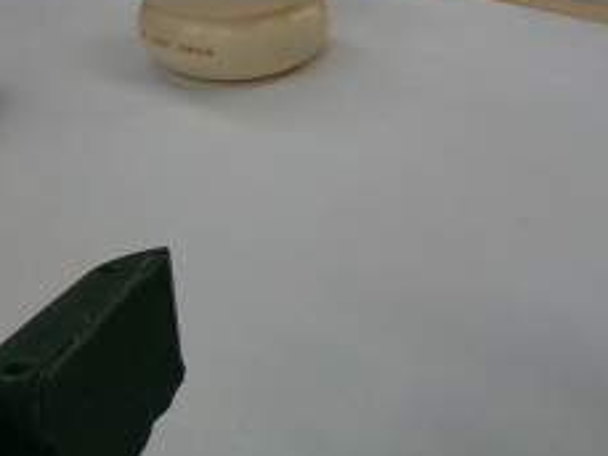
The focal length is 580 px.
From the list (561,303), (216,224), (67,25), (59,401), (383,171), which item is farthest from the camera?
(67,25)

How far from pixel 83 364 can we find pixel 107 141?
212mm

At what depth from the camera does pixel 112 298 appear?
0.08 m

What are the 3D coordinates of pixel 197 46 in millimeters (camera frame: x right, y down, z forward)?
(-50, -88, 287)

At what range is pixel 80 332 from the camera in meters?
0.07

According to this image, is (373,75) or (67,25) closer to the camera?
(373,75)

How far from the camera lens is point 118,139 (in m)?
0.27

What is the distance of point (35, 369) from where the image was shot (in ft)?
0.21

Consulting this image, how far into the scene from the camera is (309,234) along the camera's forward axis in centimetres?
20.9

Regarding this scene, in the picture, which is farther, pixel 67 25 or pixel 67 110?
pixel 67 25

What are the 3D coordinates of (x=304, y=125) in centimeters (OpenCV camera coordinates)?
(0.1, -4.7, 26.9)

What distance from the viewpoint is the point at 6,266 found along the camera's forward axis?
0.21 meters

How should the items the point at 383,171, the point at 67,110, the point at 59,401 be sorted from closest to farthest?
the point at 59,401 → the point at 383,171 → the point at 67,110

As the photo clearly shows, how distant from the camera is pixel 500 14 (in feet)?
1.22

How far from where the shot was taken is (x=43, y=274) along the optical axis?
0.661 ft

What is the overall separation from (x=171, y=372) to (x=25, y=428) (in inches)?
1.19

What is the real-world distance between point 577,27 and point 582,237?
211 mm

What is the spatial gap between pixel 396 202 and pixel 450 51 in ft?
0.49

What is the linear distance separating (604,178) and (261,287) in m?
0.15

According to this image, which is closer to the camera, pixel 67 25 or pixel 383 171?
pixel 383 171

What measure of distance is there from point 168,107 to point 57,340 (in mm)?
232

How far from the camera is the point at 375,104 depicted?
283mm

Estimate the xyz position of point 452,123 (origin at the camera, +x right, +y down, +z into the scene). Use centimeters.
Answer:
(7.0, -4.9, 26.4)
